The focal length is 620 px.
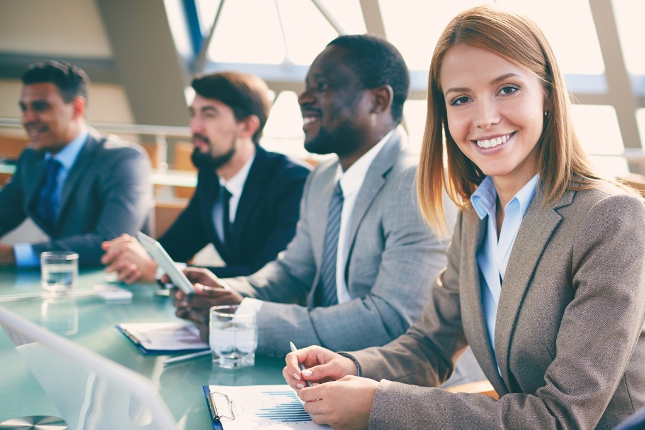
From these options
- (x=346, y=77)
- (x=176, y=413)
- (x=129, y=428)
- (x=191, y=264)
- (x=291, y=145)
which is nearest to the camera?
(x=129, y=428)

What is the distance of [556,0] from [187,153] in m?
4.23

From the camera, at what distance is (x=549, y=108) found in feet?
3.85

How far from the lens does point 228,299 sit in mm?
1657

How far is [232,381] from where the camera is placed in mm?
1302

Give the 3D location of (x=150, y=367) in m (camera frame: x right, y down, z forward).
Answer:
(-0.38, 0.33, 1.36)

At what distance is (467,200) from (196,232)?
5.93 feet

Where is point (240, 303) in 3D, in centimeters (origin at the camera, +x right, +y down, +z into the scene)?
(-22, 24, 166)

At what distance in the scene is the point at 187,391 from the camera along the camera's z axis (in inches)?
48.1

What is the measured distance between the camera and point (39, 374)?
79 cm

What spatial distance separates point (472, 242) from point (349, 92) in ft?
2.92

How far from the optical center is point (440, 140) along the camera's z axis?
1396mm

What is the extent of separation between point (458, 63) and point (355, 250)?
717 millimetres

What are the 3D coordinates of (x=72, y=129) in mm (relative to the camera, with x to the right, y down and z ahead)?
(-1193, -408, 2969)

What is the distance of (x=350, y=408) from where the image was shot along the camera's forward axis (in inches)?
41.3

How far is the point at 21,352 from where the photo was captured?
78cm

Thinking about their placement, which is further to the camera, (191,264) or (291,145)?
(291,145)

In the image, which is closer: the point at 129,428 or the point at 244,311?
the point at 129,428

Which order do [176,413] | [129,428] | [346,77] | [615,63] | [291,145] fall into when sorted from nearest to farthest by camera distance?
1. [129,428]
2. [176,413]
3. [346,77]
4. [615,63]
5. [291,145]

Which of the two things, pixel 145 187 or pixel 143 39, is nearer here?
pixel 145 187

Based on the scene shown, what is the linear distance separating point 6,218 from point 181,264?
4.12 ft

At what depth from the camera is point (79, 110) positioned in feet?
9.95

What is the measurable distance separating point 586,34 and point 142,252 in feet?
20.4
